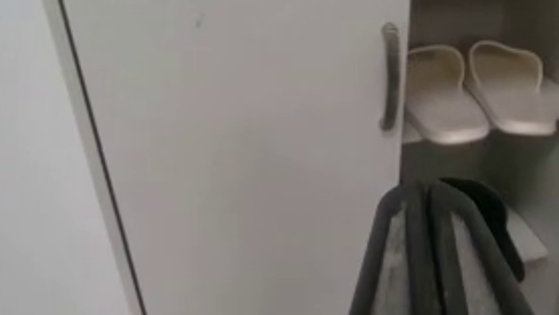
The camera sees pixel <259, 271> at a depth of 56.2 centimetres.
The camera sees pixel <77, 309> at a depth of 88.5 centimetres.
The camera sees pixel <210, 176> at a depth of 50.2 centimetres.
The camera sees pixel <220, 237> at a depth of 53.3 centimetres.
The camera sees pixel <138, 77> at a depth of 44.9 centimetres.
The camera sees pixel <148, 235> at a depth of 51.5 centimetres.
